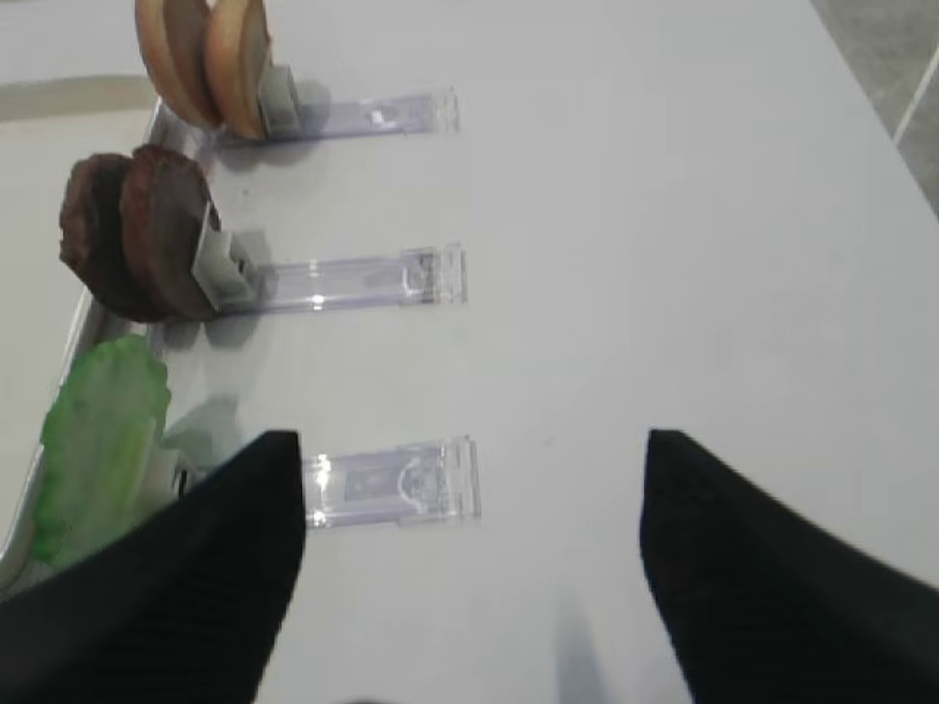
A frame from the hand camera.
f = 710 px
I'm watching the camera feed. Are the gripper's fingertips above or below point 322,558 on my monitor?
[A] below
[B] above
B
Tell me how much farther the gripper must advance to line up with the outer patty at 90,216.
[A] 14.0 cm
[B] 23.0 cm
B
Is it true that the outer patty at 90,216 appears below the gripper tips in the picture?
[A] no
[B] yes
A
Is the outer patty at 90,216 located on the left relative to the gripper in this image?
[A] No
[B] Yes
B
